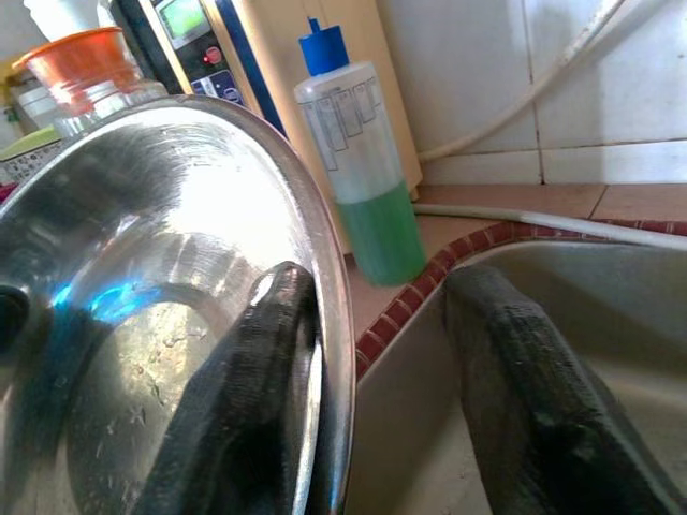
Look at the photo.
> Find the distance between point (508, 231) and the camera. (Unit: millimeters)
I'd estimate 382 millimeters.
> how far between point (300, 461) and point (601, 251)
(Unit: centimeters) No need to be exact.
Somewhere around 34 centimeters.
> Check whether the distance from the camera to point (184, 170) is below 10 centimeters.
nope
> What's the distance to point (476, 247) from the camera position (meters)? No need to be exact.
Point (476, 247) sits about 0.38 meters away.
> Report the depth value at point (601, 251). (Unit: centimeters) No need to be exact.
Roughly 33 centimeters from the viewpoint.
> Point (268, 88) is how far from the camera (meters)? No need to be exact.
Somewhere near 0.33 meters.
